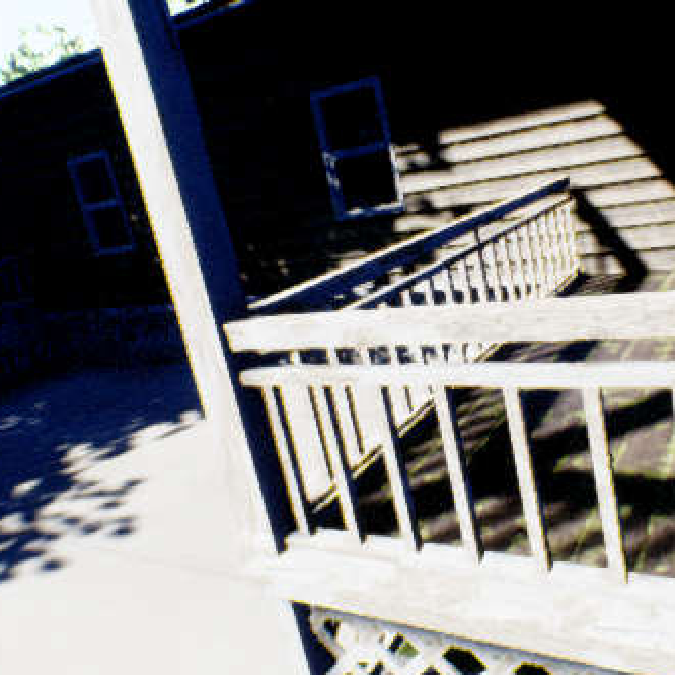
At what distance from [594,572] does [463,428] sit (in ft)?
5.47

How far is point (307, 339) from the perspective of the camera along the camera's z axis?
8.03 feet

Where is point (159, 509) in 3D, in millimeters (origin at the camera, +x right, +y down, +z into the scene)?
(-1503, 1485, 6169)

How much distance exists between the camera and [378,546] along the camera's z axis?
104 inches

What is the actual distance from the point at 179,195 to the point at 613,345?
128 inches

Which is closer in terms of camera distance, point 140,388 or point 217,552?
point 217,552

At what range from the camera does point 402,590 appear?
7.90 feet

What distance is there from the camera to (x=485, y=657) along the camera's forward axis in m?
2.51

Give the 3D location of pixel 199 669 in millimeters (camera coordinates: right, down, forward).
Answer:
(-735, 1864, 4000)

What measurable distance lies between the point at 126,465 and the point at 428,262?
13.1ft

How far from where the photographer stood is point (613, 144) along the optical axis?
6.01m

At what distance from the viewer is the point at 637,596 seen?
1.98 metres

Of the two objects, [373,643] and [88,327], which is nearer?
[373,643]

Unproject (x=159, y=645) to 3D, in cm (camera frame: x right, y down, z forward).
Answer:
(-103, 185, 432)

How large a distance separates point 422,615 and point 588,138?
5323 millimetres

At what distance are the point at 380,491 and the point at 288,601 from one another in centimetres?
67

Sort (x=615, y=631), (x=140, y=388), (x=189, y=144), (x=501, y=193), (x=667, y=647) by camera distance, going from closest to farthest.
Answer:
(x=667, y=647) → (x=615, y=631) → (x=189, y=144) → (x=501, y=193) → (x=140, y=388)

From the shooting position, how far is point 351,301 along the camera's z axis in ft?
28.6

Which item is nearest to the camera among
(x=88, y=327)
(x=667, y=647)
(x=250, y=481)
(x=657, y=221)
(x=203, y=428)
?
(x=667, y=647)

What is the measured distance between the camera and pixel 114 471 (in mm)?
7349

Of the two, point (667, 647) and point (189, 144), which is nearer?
point (667, 647)

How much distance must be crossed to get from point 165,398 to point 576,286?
5.91 m

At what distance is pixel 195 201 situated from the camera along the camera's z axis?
2.56m
